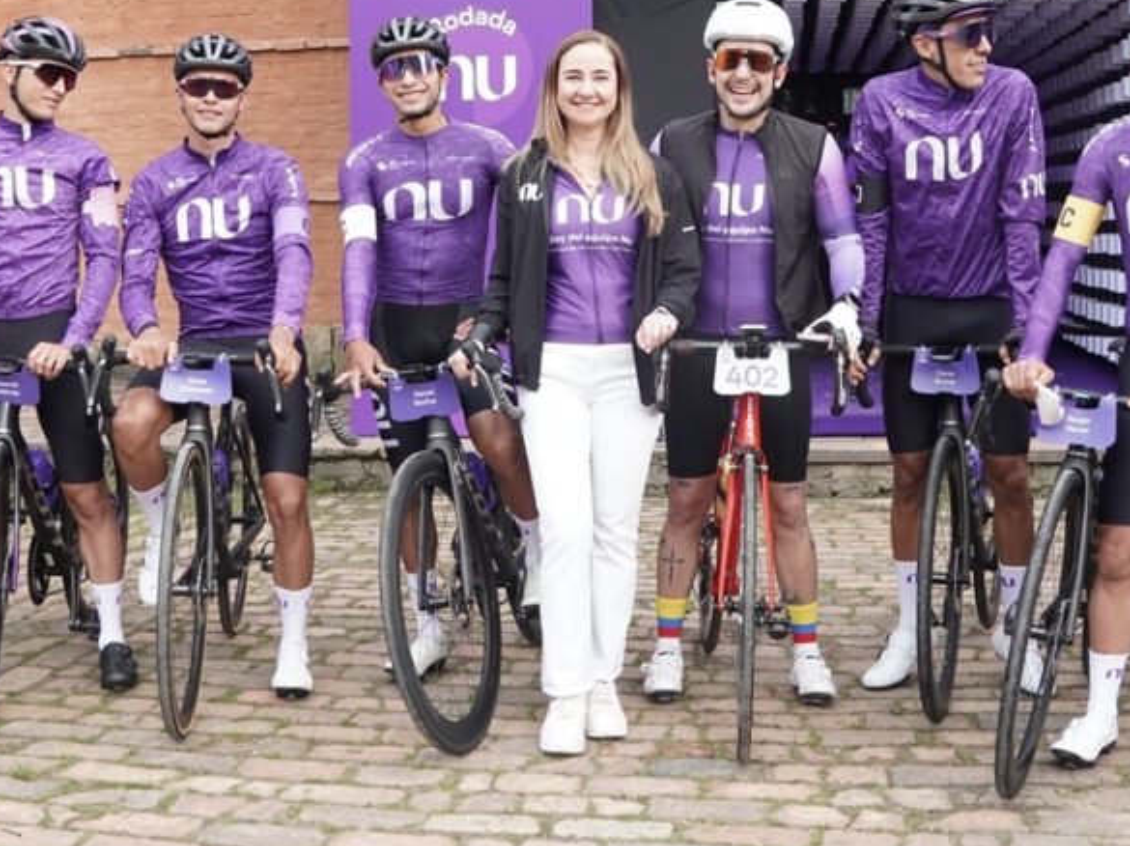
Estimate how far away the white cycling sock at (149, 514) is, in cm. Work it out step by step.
Edge pixels: (148, 488), (148, 538)
Actual size ≈ 13.0 cm
Size in pixels = 538 - 488 = 50 px
Focal length ≈ 1480 px
Depth = focal length · actual size / size in pixels = 1480 · 13.0 / 50 = 384.8 cm
